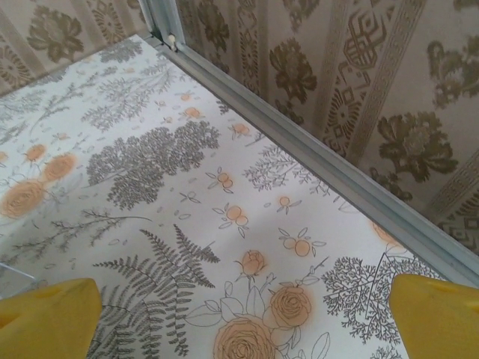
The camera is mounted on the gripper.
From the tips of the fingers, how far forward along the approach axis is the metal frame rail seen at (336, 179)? roughly 17.3cm
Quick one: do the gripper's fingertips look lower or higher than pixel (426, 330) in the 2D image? higher
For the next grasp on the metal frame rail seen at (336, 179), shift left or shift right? right
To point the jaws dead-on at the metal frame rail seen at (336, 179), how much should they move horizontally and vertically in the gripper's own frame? right 8.7cm, down 4.2cm
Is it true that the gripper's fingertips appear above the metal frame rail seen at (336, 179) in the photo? no
